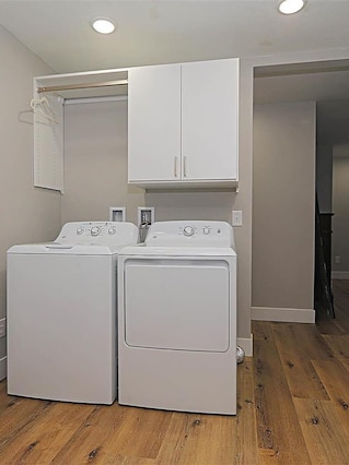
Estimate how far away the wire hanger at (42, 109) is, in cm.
261.1
